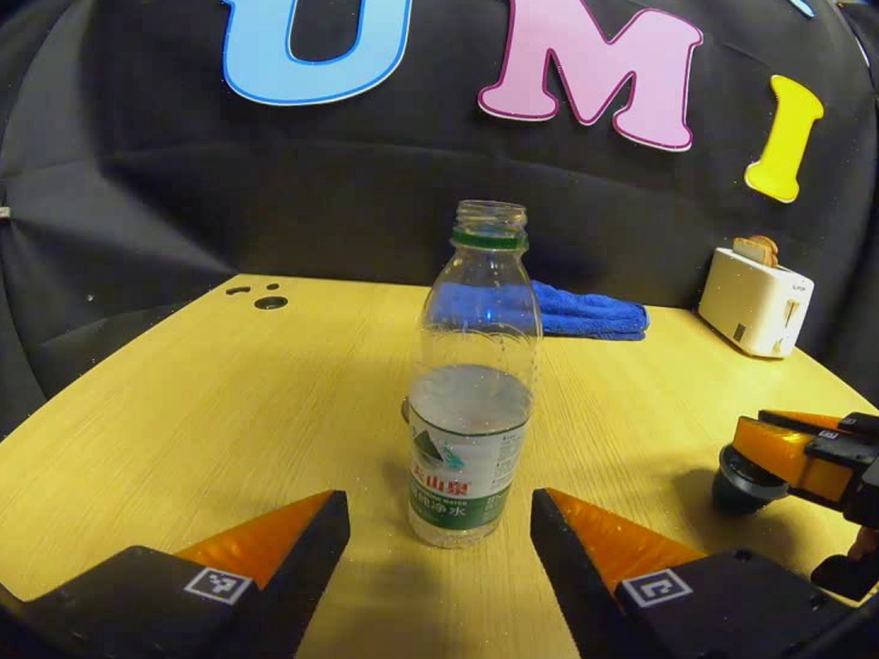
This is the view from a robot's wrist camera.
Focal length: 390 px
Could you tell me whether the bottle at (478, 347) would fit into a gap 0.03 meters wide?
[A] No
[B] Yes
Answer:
A
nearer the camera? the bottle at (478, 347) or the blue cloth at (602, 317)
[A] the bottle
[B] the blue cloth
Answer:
A
